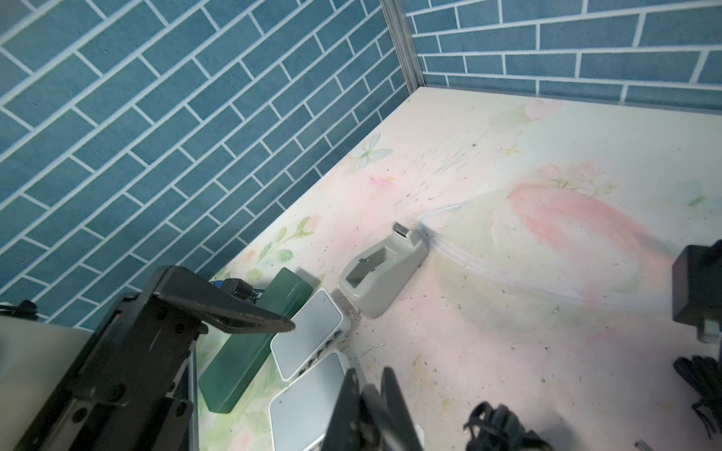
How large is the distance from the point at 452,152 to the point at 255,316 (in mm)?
405

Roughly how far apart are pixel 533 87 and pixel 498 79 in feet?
0.235

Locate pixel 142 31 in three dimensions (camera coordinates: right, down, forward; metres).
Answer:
(-0.358, -0.306, 0.404)

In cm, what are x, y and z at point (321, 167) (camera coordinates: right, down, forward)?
(-11.9, -16.7, 66.3)

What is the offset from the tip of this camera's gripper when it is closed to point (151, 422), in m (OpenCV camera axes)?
(-0.128, 0.053, 0.056)

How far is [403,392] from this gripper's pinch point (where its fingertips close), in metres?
0.203

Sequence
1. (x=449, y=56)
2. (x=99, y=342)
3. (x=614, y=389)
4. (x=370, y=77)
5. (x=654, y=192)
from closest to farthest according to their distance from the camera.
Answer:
(x=99, y=342) → (x=614, y=389) → (x=654, y=192) → (x=449, y=56) → (x=370, y=77)

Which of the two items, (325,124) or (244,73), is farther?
(325,124)

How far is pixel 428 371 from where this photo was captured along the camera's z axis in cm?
26.6

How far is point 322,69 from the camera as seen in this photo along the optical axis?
0.565 m

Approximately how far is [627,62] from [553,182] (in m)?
0.189

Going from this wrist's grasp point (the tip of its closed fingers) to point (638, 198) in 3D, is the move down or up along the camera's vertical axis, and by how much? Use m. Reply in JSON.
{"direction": "up", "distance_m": 0.089}

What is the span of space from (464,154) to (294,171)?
0.401m

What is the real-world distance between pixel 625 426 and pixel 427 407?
14.8 centimetres

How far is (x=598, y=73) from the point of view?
0.371 m

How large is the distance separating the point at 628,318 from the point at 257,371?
427 mm

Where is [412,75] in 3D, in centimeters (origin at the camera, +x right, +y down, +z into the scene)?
(11.8, -39.3, 66.1)

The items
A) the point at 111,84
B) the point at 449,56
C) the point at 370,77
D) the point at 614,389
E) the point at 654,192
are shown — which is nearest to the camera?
the point at 614,389

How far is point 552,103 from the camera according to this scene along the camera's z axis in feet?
1.318

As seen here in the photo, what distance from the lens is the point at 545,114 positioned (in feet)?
1.297

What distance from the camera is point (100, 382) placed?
0.407 ft

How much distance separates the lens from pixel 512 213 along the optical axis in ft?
1.068

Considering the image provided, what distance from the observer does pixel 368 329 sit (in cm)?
32.3

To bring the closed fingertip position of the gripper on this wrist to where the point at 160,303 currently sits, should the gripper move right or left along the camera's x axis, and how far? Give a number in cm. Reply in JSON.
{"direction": "left", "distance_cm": 12.4}

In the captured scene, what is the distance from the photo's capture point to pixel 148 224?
0.518 meters

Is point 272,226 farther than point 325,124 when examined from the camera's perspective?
No
